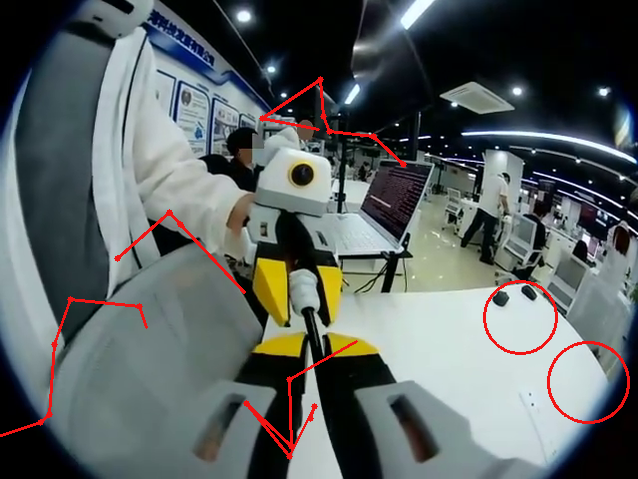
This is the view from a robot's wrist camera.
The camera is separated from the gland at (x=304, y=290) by 0.13 m.
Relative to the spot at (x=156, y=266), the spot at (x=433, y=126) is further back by 3.94 m.
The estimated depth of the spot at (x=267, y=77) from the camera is 2.86 m.
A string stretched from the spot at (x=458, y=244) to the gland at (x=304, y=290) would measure 4.13 m.
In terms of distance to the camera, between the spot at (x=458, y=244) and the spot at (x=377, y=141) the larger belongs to the spot at (x=377, y=141).
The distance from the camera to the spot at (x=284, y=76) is 3.00 m.
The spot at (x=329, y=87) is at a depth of 3.38 m.
